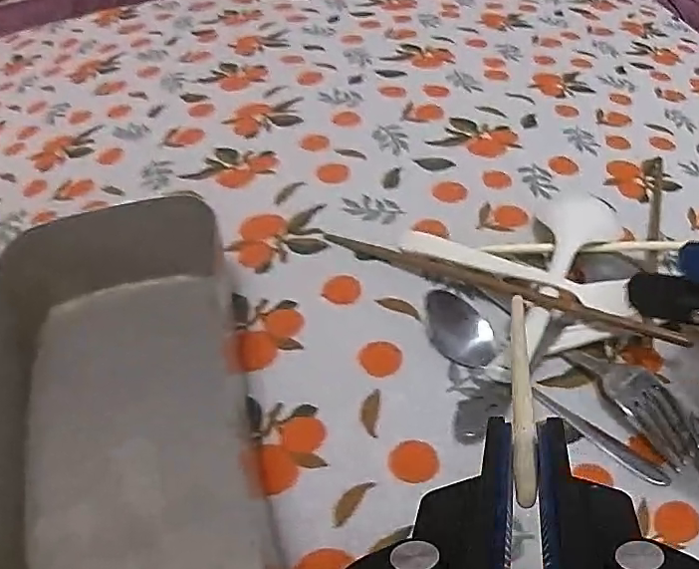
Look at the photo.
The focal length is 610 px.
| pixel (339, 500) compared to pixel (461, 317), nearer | pixel (339, 500) |
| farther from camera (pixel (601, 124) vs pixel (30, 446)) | pixel (601, 124) |
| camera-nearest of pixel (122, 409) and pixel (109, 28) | pixel (122, 409) |
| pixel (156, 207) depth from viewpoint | 30 cm |
